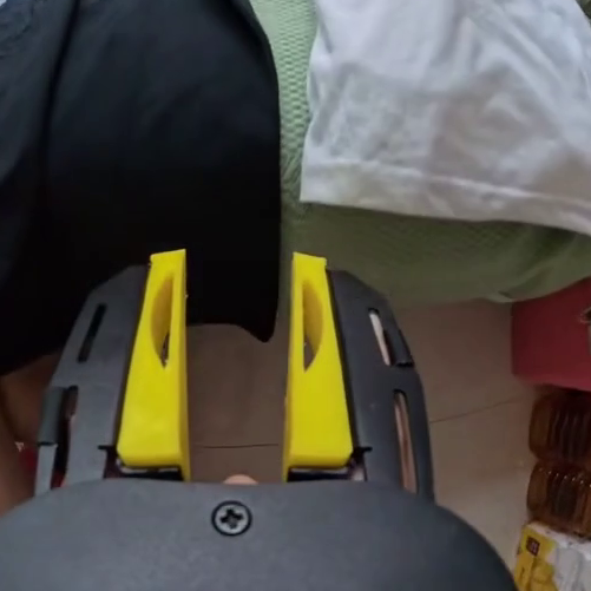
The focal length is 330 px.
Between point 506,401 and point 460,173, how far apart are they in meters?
0.761

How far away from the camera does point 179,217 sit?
0.181 m

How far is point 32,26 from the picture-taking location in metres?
0.187

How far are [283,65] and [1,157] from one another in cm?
22.1

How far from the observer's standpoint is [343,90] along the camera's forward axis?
0.163 m

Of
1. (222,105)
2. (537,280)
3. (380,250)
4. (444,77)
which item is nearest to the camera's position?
(444,77)

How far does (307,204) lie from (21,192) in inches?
7.88

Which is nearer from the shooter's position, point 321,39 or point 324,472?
point 324,472

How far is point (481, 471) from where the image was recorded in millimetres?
686

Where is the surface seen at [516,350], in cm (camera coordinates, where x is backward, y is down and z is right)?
(-71.0, 14.0, 53.9)

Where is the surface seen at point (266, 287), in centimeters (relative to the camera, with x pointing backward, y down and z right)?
(-22.3, -0.6, -2.0)

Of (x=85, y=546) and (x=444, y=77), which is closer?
(x=85, y=546)

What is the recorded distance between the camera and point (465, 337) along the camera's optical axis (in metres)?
0.719

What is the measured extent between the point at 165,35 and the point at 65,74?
0.285 feet

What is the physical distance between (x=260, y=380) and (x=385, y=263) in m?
0.472

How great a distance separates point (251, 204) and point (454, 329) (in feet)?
2.216

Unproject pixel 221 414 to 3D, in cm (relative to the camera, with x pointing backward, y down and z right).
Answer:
(-63.2, 24.3, -14.4)

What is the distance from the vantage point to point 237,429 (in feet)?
2.069

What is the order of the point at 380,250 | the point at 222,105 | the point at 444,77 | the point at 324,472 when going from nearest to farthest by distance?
the point at 324,472 < the point at 444,77 < the point at 222,105 < the point at 380,250

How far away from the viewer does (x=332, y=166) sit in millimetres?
174

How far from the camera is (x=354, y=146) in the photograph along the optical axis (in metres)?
0.167

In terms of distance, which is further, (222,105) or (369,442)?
(222,105)

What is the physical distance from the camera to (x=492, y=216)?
0.623ft
